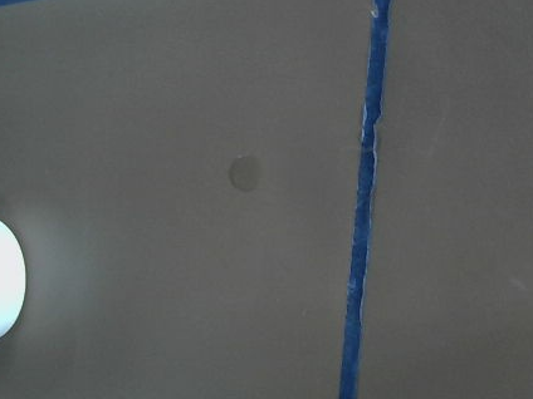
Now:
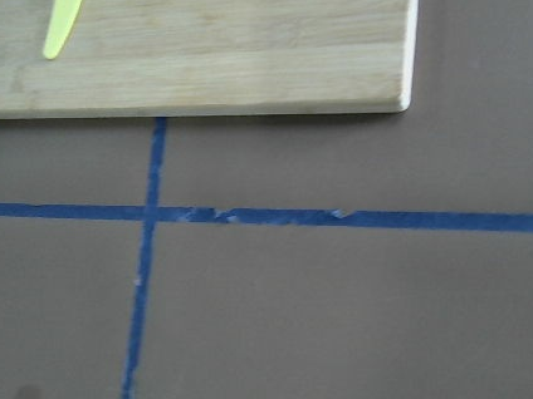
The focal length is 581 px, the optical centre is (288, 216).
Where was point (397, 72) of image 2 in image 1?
out of view
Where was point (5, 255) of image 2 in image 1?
[205, 14]
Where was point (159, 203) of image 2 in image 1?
out of view
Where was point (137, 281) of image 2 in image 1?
[374, 13]
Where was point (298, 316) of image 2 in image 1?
out of view
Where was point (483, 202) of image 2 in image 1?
out of view
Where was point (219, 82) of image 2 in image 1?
out of view
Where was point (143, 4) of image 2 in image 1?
out of view
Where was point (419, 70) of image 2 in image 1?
out of view
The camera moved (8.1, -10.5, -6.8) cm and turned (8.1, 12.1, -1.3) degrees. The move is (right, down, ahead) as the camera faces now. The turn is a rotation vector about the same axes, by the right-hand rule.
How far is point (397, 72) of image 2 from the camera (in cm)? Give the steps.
Same point in image 1: out of view, so can't triangulate
Depth by eye: about 33.5 cm
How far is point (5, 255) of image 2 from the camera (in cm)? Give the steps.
Same point in image 1: (205, 14)
Lens distortion: small
Corrected for the turn = (205, 14) rotated by (-8.1, -12.1, 1.3) degrees = (84, 91)
Shift in y = 91 - 255 = -164 px
Pixels from centre = 91 - 216 = -125 px
Depth = (focal length * move down - pixels from centre * move ahead) / shift = (581 * (-10.5) - (-125) * (-6.8)) / (-164) = (-6100.5 - 850) / (-164) = -6950.5 / (-164) = 42.4 cm
